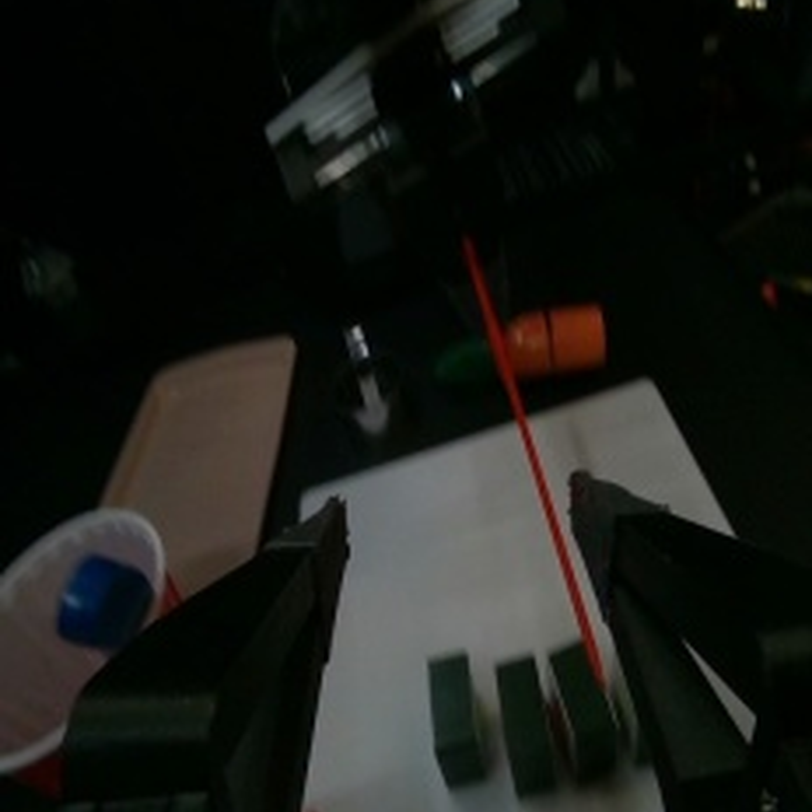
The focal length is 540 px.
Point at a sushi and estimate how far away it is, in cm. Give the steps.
Pixel: (526, 712)
Opposite edges: (506, 731), (548, 723)
Apparent size = √((548 − 506)² + (731 − 723)²) = 43 px
Real size ≈ 1.8 cm
Depth = focal length × real size / apparent size = 540 × 1.8 / 43 = 22.6 cm
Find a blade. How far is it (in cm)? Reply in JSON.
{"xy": [467, 362], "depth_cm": 42.3}
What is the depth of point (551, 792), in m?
0.247
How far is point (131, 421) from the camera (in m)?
0.505
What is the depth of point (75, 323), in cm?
61.8
